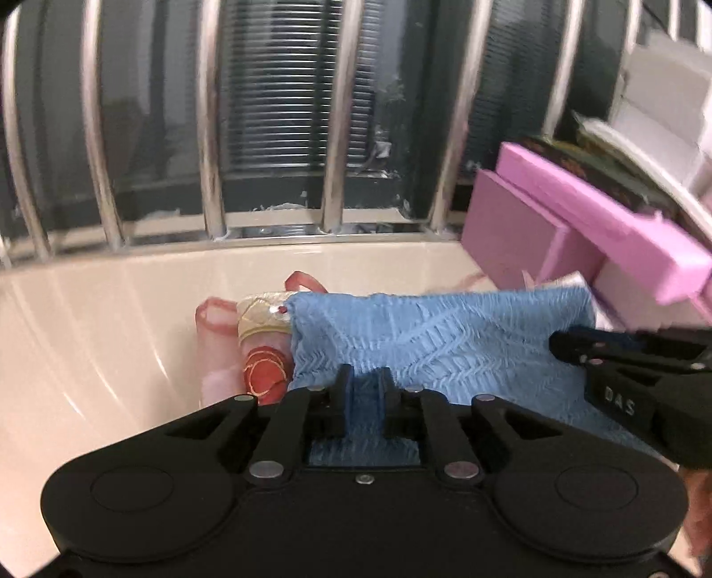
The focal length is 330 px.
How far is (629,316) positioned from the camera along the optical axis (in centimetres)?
23.0

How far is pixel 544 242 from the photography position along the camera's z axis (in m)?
0.240

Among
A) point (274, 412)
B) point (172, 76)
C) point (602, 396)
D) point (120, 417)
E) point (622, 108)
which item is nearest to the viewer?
point (274, 412)

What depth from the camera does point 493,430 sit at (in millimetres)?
73

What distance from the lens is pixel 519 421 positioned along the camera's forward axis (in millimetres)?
79

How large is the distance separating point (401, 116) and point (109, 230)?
356 mm

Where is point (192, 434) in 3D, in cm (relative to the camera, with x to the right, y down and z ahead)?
(-4.4, 3.6, 7.1)

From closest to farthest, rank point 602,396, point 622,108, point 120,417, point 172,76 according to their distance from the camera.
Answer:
point 602,396
point 120,417
point 172,76
point 622,108

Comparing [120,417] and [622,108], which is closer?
[120,417]

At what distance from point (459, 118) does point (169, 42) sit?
0.306m

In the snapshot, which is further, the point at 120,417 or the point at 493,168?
the point at 493,168

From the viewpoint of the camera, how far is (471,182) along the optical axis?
0.347 meters

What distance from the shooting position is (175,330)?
0.729 feet

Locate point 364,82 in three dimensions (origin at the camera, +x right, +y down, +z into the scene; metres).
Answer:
(-0.002, -0.231, 0.311)

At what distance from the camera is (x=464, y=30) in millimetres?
233

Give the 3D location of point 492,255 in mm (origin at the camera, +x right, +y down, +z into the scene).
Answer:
(125, -38, 311)

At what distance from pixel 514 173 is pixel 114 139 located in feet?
1.351

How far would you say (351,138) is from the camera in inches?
13.70

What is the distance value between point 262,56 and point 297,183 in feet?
0.488

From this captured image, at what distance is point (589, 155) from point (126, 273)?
47.8 centimetres

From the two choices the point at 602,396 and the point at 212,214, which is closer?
the point at 602,396

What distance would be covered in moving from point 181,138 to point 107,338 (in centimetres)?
20.6

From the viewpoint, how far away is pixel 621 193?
0.619 ft
